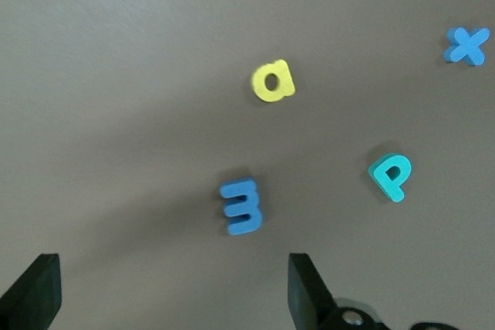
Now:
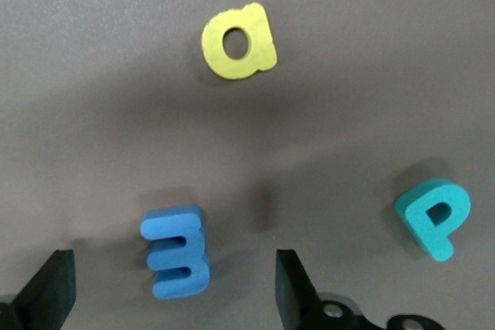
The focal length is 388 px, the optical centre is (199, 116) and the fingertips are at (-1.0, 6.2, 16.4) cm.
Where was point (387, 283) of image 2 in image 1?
[367, 219]
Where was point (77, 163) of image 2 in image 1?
[179, 154]
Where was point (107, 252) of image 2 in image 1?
[199, 207]
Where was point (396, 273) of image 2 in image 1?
[372, 212]
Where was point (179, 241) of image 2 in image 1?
[243, 198]
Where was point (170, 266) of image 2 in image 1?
[238, 214]
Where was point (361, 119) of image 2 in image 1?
[345, 120]
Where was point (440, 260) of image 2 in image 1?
[397, 201]
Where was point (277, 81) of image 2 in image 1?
[295, 101]
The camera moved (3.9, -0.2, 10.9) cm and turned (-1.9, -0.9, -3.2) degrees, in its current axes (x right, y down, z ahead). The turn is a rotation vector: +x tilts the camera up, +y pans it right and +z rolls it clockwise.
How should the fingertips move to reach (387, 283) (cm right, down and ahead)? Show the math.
Match in image 1: (367, 219)
Lens distortion: small
Without the rotation = (367, 219) rotated by (1.9, 0.9, 3.2) degrees = (367, 215)
Parallax in y = 215 - 283 = -68 px
Pixels from centre = 215 - 116 = 99 px
Depth = (focal length * move down - pixels from centre * move ahead) / parallax = (388 * (-0.2) - 99 * 10.9) / (-68) = (-77.6 - 1079.1) / (-68) = -1156.7 / (-68) = 17.0 cm
Right of the camera: about 8.4 cm
Down from the camera: about 7.5 cm
Offset = (right, down, depth) - fingertips = (8.4, 7.5, 17.0) - (-1.0, 6.2, 16.4) = (9.4, 1.3, 0.6) cm
Would the fingertips close on that exact spot? no
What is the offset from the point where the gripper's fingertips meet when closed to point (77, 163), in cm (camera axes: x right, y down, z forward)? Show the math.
Match in image 1: (179, 154)
Lens distortion: small
Without the rotation = (179, 154) rotated by (1.9, 0.9, 3.2) degrees = (183, 140)
Parallax in x = 183 - 77 = 106 px
Pixels from centre = 183 - 199 = -16 px
Depth = (focal length * move right - pixels from centre * move ahead) / parallax = (388 * 3.9 - (-16) * 10.9) / 106 = (1513.2 - (-174.4)) / 106 = 1687.6 / 106 = 15.9 cm
Right of the camera = (x - centre x) * depth / focal length = (77 - 199) * 15.9 / 388 = -5.0 cm
Down from the camera = (y - centre y) * depth / focal length = (163 - 116) * 15.9 / 388 = 1.9 cm
Offset = (right, down, depth) - fingertips = (-5.0, 1.9, 15.9) - (-1.0, 6.2, 16.4) = (-4.0, -4.3, -0.5) cm
Would the fingertips close on that exact spot? no
